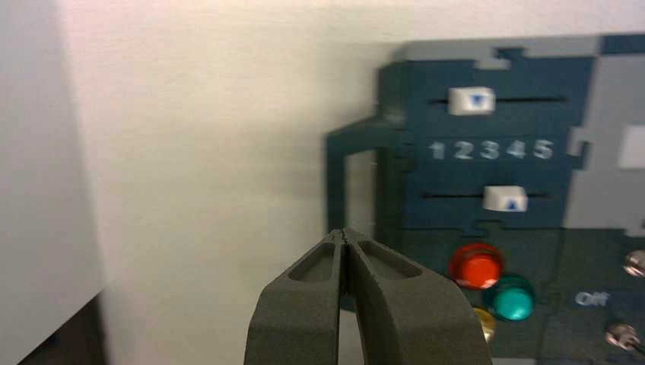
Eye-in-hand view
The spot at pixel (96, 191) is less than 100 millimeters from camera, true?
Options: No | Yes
No
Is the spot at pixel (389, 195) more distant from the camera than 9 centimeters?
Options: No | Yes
Yes
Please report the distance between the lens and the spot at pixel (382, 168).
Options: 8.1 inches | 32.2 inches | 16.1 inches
8.1 inches
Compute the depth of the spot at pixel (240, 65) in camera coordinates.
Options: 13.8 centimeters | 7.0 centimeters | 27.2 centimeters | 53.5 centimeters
27.2 centimeters
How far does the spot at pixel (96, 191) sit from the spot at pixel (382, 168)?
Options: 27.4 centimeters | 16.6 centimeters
27.4 centimeters
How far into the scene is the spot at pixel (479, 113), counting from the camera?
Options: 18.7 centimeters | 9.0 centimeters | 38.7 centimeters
18.7 centimeters
